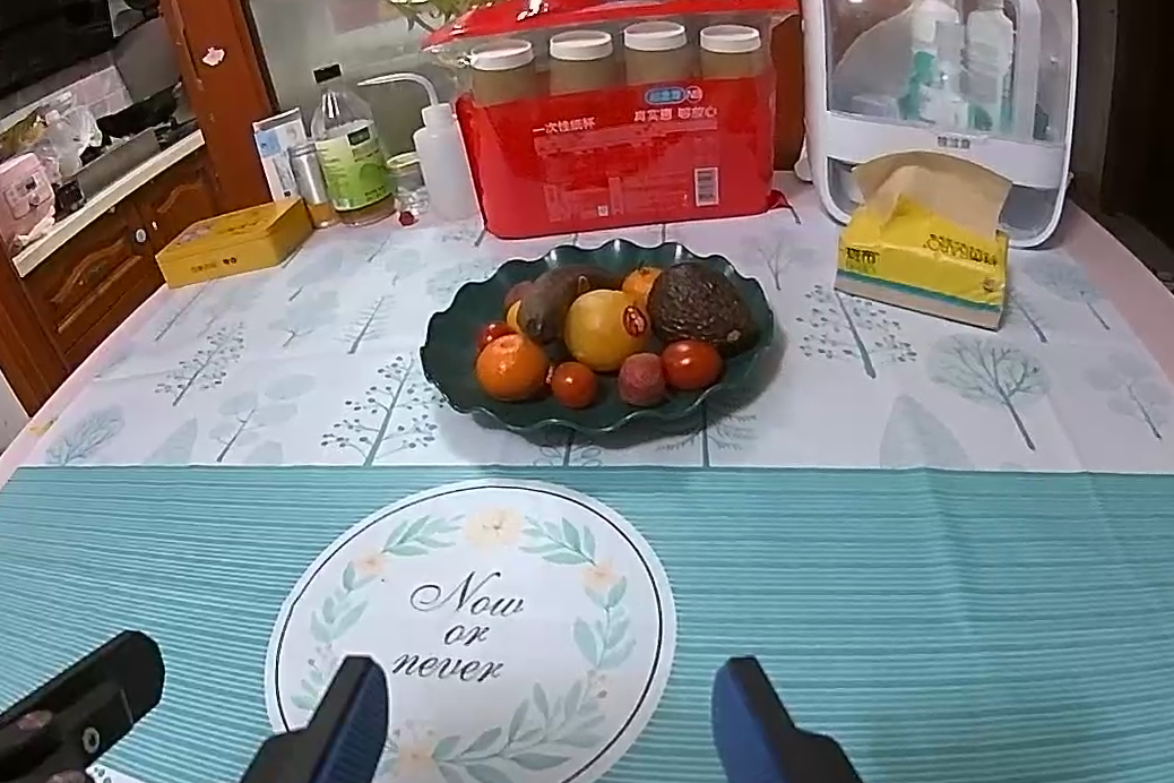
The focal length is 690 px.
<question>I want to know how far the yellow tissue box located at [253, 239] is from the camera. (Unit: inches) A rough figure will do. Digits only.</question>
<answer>27</answer>
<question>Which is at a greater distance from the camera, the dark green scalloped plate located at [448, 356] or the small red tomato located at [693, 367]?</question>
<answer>dark green scalloped plate</answer>
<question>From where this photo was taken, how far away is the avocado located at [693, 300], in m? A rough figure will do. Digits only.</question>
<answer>0.41</answer>
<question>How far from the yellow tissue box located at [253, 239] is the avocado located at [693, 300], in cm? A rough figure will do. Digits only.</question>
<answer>54</answer>
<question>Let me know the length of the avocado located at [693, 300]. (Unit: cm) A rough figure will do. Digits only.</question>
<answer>7</answer>
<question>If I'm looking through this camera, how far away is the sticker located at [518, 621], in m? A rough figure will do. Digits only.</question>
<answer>0.32</answer>
